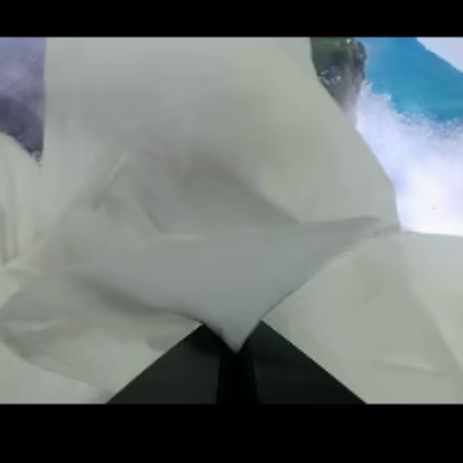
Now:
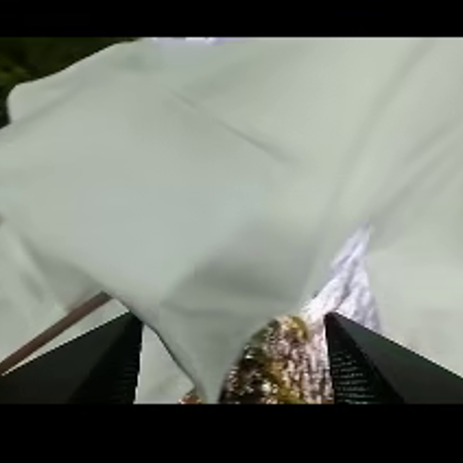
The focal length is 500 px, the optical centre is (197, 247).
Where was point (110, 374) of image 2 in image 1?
on the gripper
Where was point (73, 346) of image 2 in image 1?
on the gripper
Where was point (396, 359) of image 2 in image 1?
on the gripper
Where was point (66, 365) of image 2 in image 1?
on the gripper
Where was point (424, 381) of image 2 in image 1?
on the gripper
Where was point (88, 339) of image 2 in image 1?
on the gripper
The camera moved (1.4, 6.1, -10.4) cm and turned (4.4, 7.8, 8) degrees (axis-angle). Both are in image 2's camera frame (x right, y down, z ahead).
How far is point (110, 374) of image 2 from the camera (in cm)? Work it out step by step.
Same point in image 1: it moves with the camera, so can't triangulate
Depth ≈ 14.8 cm
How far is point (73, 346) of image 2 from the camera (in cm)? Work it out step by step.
Same point in image 1: it moves with the camera, so can't triangulate
Depth ≈ 14.0 cm
